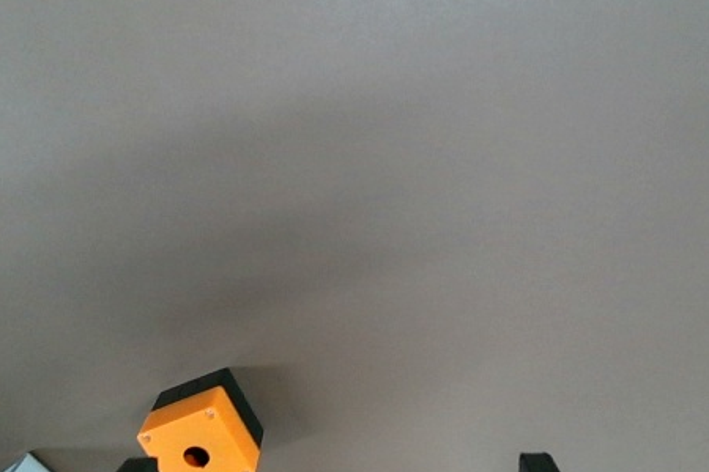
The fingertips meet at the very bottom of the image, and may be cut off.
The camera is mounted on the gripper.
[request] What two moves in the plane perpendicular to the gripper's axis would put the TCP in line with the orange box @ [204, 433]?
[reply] Move 5.2 in left and 5.3 in down.
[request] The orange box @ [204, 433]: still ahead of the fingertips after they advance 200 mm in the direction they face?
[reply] yes
